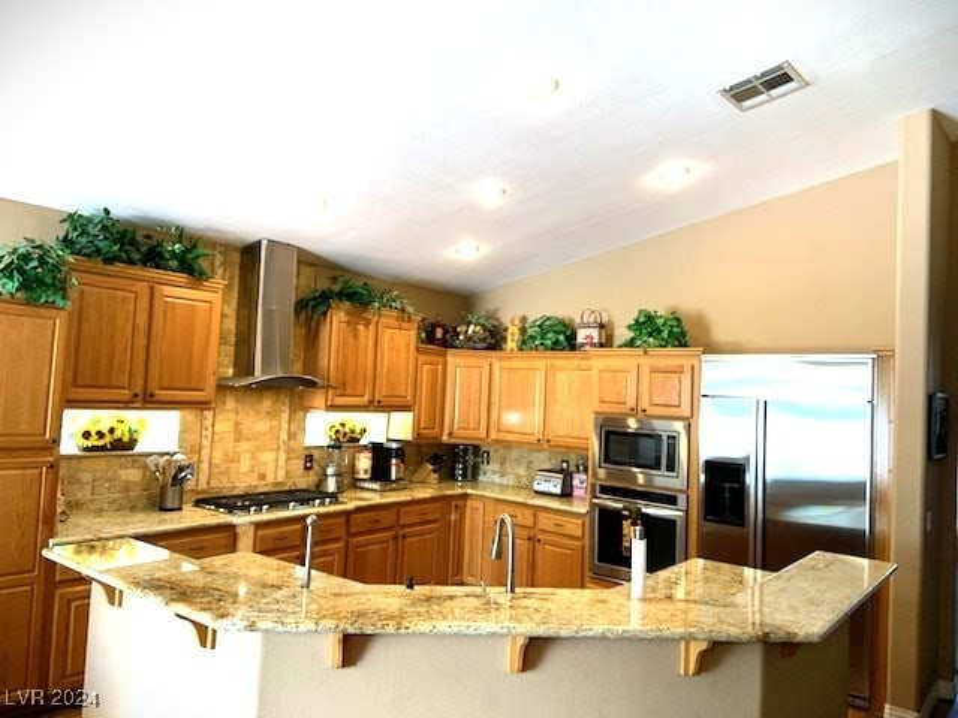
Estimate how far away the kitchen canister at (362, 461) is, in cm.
545.7
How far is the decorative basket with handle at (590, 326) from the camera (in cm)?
548.8
